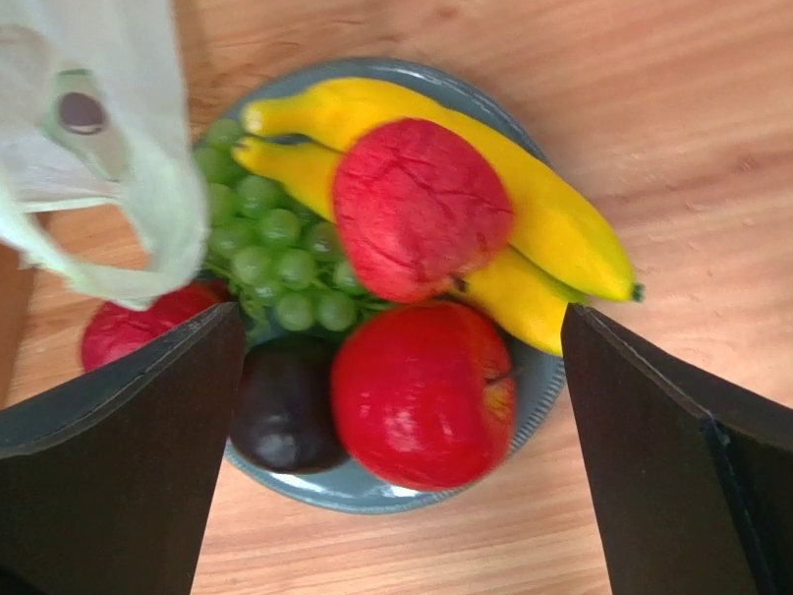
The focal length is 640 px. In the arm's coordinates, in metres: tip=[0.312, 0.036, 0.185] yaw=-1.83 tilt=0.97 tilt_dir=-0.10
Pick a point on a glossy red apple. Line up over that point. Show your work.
Glossy red apple: pixel (422, 394)
Going straight down, the gripper lands at: (471, 303)
Error right in the picture ≈ -0.014 m
Error up in the picture ≈ -0.033 m
Picture right, in the arm's axes = (cos(yaw), sin(yaw)) = (cos(-1.83), sin(-1.83)) = (-0.256, -0.967)
Picture up, in the arm's axes = (-sin(yaw), cos(yaw)) = (0.967, -0.256)
Move = error right * picture right + error up * picture up = -0.014 * (-0.256, -0.967) + (-0.033) * (0.967, -0.256) = (-0.028, 0.022) m
Goal = tip + move = (0.312, 0.036) + (-0.028, 0.022) = (0.284, 0.058) m
Length of the move = sqrt((-0.028)^2 + 0.022^2) = 0.036 m
Lined up already (within 0.02 m)? 0.036 >= 0.02, so no
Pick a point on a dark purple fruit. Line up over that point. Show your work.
Dark purple fruit: pixel (287, 403)
Going straight down, the gripper lands at: (471, 303)
Error right in the picture ≈ -0.077 m
Error up in the picture ≈ -0.042 m
Picture right, in the arm's axes = (cos(yaw), sin(yaw)) = (cos(-1.83), sin(-1.83)) = (-0.256, -0.967)
Picture up, in the arm's axes = (-sin(yaw), cos(yaw)) = (0.967, -0.256)
Move = error right * picture right + error up * picture up = -0.077 * (-0.256, -0.967) + (-0.042) * (0.967, -0.256) = (-0.021, 0.085) m
Goal = tip + move = (0.312, 0.036) + (-0.021, 0.085) = (0.291, 0.121) m
Length of the move = sqrt((-0.021)^2 + 0.085^2) = 0.088 m
Lined up already (within 0.02 m)? 0.088 >= 0.02, so no
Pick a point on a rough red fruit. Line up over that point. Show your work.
Rough red fruit: pixel (418, 206)
Going straight down, the gripper lands at: (471, 303)
Error right in the picture ≈ -0.009 m
Error up in the picture ≈ 0.034 m
Picture right, in the arm's axes = (cos(yaw), sin(yaw)) = (cos(-1.83), sin(-1.83)) = (-0.256, -0.967)
Picture up, in the arm's axes = (-sin(yaw), cos(yaw)) = (0.967, -0.256)
Move = error right * picture right + error up * picture up = -0.009 * (-0.256, -0.967) + 0.034 * (0.967, -0.256) = (0.035, 0.000) m
Goal = tip + move = (0.312, 0.036) + (0.035, 0.000) = (0.347, 0.036) m
Length of the move = sqrt(0.035^2 + 0.000^2) = 0.035 m
Lined up already (within 0.02 m)? 0.035 >= 0.02, so no
